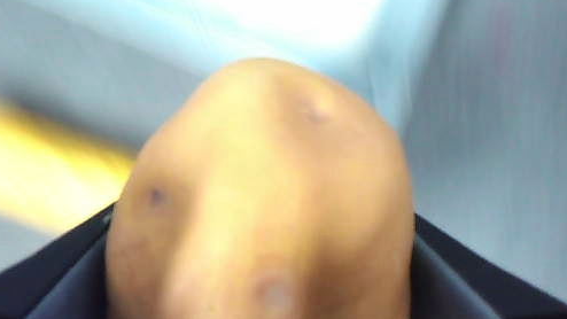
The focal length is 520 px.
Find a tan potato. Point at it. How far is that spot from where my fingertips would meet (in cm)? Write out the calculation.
Where the fingertips would meet: pixel (255, 210), depth ≈ 13.4 cm
Tan potato: pixel (263, 218), depth ≈ 8.1 cm
Forward = object depth - fingertip depth = 8.1 - 13.4 = -5.3 cm
Right of the fingertips ≈ 0.1 cm
Down from the fingertips ≈ -0.9 cm
Distance = sqrt(forward^2 + right^2 + down^2) = sqrt((-5.3)^2 + 0.1^2 + (-0.9)^2) = 5.4 cm
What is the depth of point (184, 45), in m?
0.251
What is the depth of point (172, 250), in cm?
8.4
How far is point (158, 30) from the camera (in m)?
0.254
